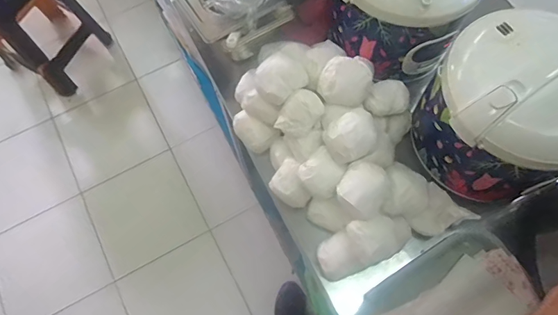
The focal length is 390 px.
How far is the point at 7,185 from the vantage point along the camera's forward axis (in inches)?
65.58

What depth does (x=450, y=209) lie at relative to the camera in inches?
24.30

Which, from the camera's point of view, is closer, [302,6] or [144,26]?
[302,6]

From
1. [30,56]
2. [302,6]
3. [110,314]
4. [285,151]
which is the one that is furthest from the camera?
[30,56]

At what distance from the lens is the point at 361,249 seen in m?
0.601

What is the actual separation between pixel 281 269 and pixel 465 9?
1160mm

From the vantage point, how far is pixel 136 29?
1.930 meters

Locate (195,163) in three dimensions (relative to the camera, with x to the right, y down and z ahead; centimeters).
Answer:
(-36.5, 2.8, 171.7)

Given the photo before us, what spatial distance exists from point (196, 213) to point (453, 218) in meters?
1.170

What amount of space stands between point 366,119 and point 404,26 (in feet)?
0.518

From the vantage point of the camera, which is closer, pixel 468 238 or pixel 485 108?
pixel 485 108

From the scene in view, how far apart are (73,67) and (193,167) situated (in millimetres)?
725

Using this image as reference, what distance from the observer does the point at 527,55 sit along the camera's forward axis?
1.827 feet

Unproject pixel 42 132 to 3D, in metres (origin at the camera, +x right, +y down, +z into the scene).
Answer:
(-1.038, -0.109, 1.743)

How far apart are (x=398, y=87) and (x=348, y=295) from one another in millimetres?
535

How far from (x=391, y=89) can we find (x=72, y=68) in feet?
5.294

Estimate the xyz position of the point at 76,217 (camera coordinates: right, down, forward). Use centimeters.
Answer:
(-81.8, 24.2, 159.6)

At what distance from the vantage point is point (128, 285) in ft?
4.943

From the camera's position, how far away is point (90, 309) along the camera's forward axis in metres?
1.480

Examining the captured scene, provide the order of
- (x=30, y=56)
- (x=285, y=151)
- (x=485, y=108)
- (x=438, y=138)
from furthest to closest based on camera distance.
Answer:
(x=30, y=56) > (x=285, y=151) > (x=438, y=138) > (x=485, y=108)

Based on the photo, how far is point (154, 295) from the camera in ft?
4.954

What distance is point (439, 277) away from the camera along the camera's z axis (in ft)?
2.094
